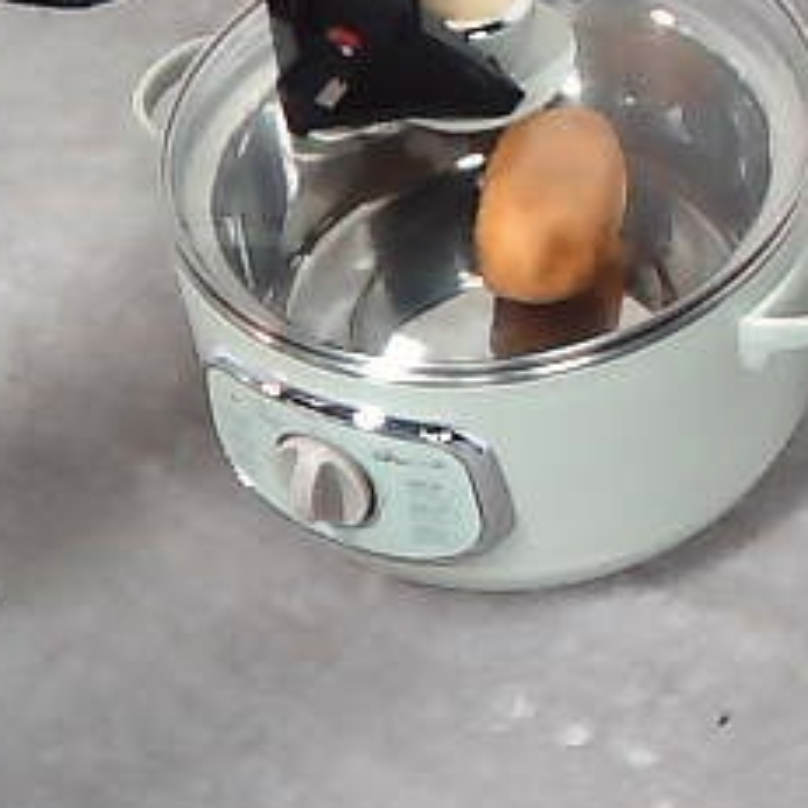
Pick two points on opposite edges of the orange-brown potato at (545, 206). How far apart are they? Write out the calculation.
Actual size ~ 5.6 cm
Endpoints: (480, 206), (624, 206)
Apparent size = 624 - 480 = 144 px
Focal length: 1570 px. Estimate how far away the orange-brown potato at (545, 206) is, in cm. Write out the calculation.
Depth = focal length * actual size / apparent size = 1570 * 5.6 / 144 = 61.1 cm
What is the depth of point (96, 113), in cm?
80.2
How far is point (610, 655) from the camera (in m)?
0.591
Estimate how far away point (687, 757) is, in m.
0.563
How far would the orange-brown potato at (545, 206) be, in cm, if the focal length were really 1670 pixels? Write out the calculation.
Depth = focal length * actual size / apparent size = 1670 * 5.6 / 144 = 64.9 cm
